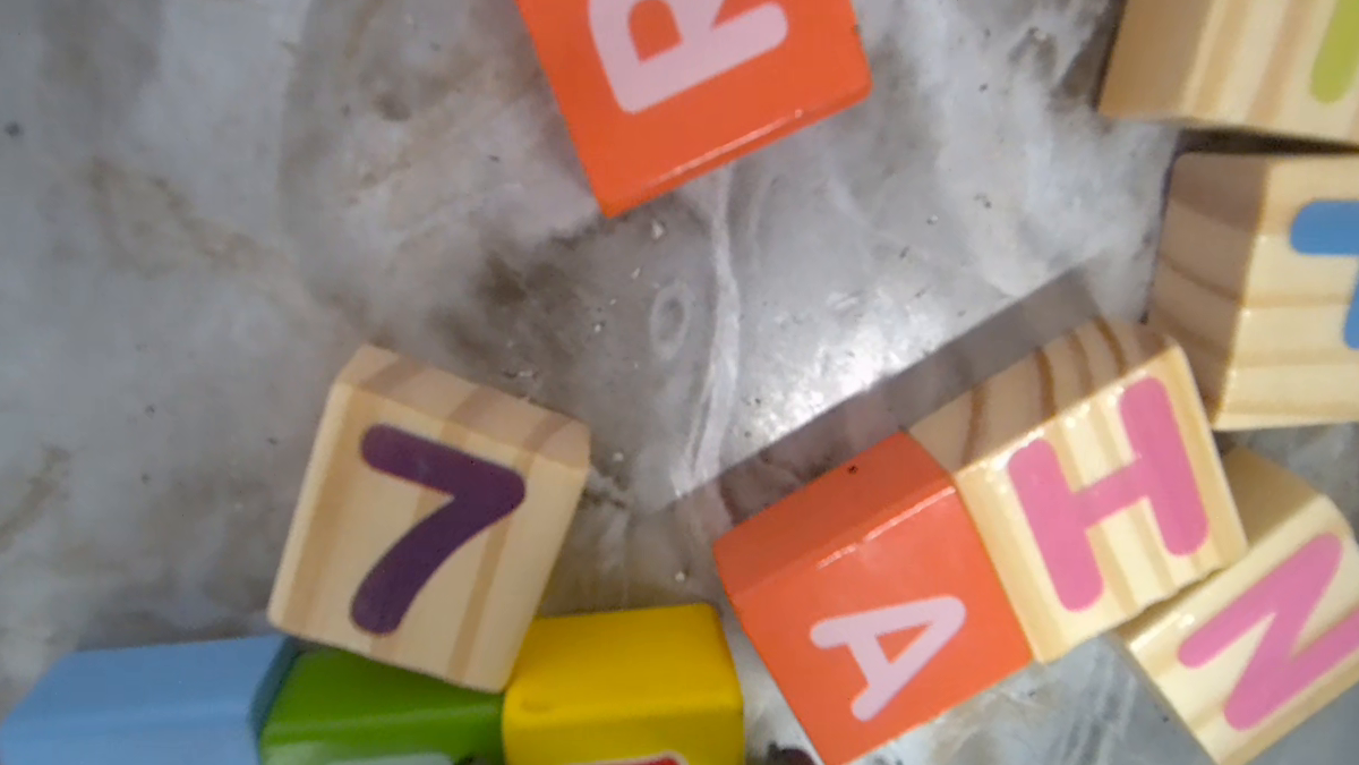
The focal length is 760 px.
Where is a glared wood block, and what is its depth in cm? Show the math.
Location: (442, 481)
Endpoints: (304, 480), (553, 563)
Apparent size = sqrt((553 - 304)^2 + (563 - 480)^2) = 262 px
Actual size ≈ 2.9 cm
Distance from the camera = focal length * actual size / apparent size = 760 * 2.9 / 262 = 8.4 cm
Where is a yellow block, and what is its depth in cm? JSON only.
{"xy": [623, 693], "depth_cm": 9.1}
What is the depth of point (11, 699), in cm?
10.5
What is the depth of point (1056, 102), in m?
0.092
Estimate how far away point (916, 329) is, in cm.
9.9
